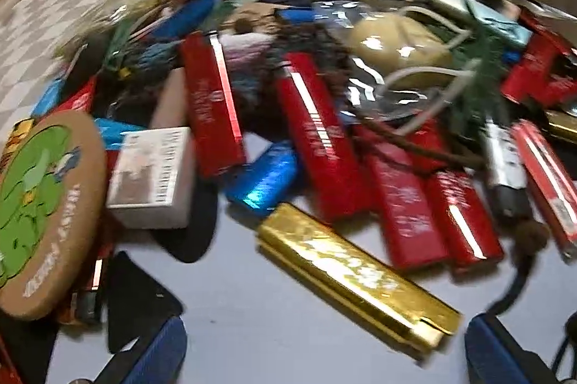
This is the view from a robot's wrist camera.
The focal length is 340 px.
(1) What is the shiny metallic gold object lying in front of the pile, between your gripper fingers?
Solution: A gold lighter
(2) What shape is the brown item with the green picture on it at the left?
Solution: It is rounded, like a flat disc.
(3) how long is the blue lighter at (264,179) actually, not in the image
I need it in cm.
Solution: 3.4 centimeters
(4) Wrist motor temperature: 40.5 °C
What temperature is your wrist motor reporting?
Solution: 40.5 °C
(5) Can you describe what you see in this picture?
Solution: A cluttered pile of lighters, many of them red, lies on a pale surface with cords, a small whitish box and a brown disc with a green design, while your gripper's fingertips show at the bottom.
